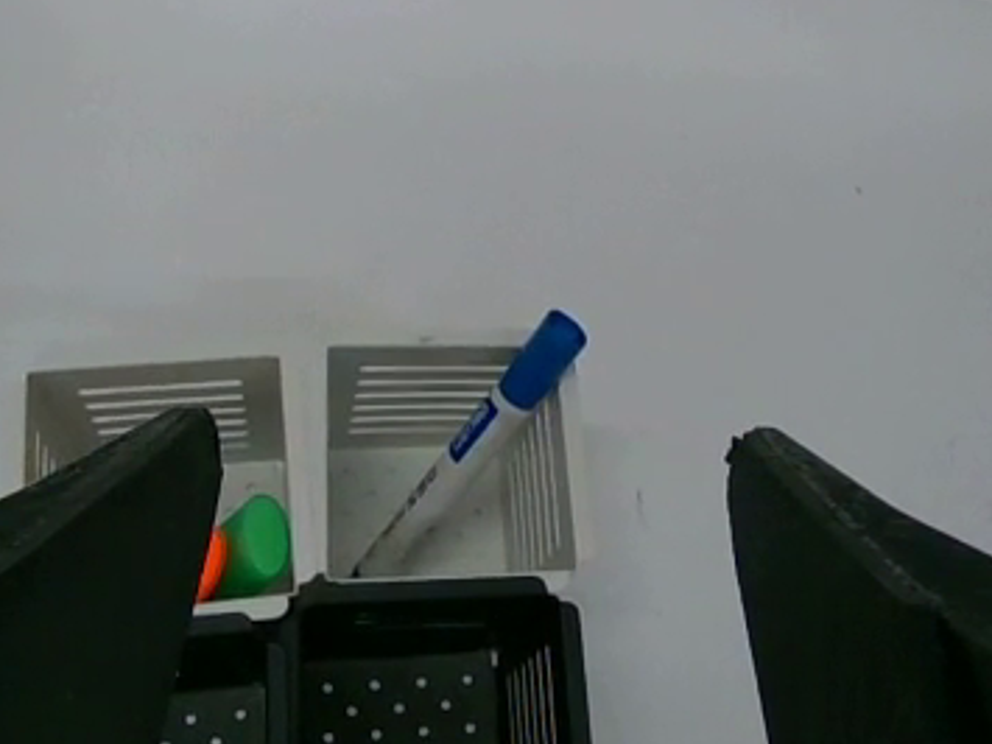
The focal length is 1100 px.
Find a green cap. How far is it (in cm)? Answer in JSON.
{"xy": [261, 558], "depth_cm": 31.9}
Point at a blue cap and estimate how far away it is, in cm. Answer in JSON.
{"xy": [557, 342], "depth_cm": 34.4}
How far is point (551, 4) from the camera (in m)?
0.564
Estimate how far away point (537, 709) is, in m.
0.345
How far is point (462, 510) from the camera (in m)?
0.438
